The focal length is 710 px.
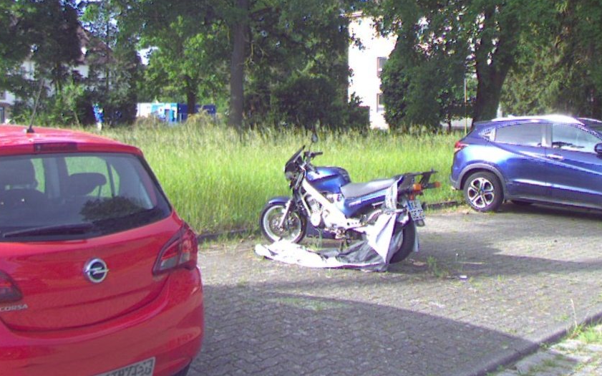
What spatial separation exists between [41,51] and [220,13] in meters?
24.7

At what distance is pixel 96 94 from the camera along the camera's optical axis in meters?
48.0

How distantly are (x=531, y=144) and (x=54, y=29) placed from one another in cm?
4466

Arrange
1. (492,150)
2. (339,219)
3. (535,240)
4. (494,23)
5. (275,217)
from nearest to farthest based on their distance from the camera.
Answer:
(339,219)
(275,217)
(535,240)
(492,150)
(494,23)

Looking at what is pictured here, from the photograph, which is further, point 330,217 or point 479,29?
point 479,29

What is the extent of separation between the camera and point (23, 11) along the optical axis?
1844 inches

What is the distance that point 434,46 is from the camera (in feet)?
129

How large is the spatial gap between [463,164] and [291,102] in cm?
2581

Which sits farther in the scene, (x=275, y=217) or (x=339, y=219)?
(x=275, y=217)

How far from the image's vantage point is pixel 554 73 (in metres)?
48.8

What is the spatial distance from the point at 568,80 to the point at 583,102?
7383mm

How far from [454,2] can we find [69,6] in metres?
28.9

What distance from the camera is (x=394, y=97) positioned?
53.7 metres

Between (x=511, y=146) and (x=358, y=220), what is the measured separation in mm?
5146

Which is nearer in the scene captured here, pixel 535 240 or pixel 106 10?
pixel 535 240

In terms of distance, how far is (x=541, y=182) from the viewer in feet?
38.2

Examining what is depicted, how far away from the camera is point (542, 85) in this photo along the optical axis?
165 ft

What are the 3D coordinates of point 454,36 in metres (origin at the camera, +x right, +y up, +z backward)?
(6.91, 6.58, -32.34)

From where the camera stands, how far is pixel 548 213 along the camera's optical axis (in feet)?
39.7

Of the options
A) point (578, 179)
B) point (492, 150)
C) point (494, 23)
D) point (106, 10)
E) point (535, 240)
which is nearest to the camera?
point (535, 240)

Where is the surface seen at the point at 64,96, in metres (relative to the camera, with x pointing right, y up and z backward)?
(-15.94, 5.90, -46.36)

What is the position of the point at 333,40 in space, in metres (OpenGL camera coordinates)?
(1.52, 6.85, -33.97)

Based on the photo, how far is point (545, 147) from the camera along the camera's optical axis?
38.0 ft
